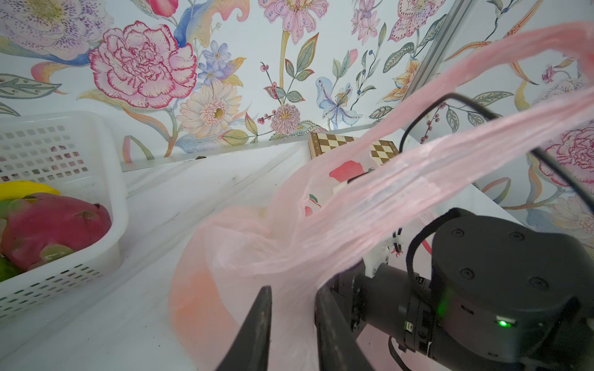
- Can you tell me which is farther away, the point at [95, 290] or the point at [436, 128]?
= point at [436, 128]
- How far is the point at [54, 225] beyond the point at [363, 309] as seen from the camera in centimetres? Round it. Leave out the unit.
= 4
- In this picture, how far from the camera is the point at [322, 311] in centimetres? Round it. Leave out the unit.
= 8
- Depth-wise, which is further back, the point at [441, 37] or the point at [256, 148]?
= point at [441, 37]
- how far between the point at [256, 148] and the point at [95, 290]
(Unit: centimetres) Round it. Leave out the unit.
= 37
